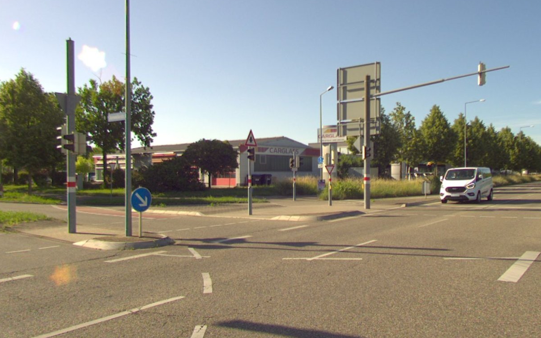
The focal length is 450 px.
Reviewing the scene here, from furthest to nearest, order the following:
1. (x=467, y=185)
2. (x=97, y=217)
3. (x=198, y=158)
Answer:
(x=198, y=158), (x=467, y=185), (x=97, y=217)

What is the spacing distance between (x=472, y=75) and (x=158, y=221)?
554 inches

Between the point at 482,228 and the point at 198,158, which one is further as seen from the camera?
the point at 198,158

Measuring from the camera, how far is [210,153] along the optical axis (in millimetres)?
39095

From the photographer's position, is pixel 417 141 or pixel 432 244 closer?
pixel 432 244

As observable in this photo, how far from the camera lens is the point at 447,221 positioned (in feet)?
50.1

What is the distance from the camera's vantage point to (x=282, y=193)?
118 ft

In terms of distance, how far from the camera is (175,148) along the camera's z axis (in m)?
60.3

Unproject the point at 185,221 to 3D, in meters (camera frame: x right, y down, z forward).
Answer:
(-3.37, 2.04, 17.89)

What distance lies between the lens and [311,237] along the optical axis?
11.9m

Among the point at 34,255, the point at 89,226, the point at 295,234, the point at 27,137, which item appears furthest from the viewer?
the point at 27,137

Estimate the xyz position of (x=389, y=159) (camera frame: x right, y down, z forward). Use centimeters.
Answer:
(1121, -82, 4154)

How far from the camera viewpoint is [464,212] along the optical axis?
18.9 metres

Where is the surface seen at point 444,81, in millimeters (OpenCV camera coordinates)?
(7439, -3630, 18895)

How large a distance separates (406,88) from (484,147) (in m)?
51.4

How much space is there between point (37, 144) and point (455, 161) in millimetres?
55226

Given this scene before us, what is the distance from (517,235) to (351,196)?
69.5 ft

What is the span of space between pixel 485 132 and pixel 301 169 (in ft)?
182

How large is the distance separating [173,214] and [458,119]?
57.3m

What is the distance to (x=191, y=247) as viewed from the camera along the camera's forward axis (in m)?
10.5

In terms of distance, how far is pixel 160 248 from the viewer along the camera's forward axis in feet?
35.0

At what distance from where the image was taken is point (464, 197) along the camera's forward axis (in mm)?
23200

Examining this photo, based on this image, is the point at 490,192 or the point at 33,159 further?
the point at 33,159
